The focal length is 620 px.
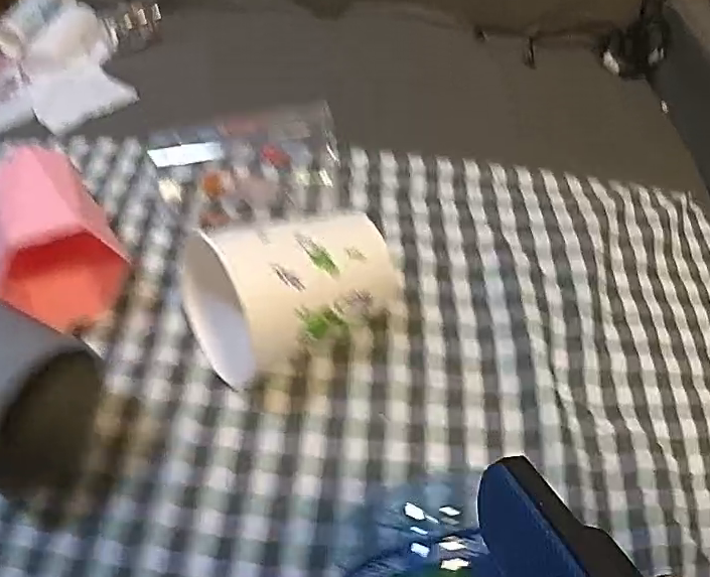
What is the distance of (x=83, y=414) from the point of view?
252 millimetres

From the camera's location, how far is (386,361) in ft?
0.99

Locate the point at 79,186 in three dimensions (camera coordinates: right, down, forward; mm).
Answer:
(-141, -53, 295)

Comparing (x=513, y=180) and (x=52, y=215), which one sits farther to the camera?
(x=513, y=180)

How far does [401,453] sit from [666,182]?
0.71m

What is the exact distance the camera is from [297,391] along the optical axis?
11.22 inches

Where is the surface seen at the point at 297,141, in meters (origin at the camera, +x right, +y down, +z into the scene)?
(-0.028, -0.074, 0.308)

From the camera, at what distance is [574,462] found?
0.27m

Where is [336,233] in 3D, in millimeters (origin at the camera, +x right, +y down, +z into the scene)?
(-8, -25, 277)

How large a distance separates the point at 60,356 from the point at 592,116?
2.783ft

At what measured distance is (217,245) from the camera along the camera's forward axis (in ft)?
0.81

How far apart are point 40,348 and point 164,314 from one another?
4.02 inches

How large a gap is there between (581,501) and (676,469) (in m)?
0.07

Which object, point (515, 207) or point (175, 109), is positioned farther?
point (175, 109)

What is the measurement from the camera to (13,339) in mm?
205

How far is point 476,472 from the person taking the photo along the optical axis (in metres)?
0.27

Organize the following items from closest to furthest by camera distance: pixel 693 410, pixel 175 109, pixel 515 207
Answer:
pixel 693 410 < pixel 515 207 < pixel 175 109

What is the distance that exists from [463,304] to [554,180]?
0.453 feet

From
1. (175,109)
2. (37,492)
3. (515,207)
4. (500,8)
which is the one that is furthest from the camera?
(500,8)

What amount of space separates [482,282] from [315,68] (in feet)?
2.04

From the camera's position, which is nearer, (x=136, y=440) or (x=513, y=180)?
(x=136, y=440)

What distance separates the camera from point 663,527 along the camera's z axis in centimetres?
25.4

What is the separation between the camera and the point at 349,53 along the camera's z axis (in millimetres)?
904
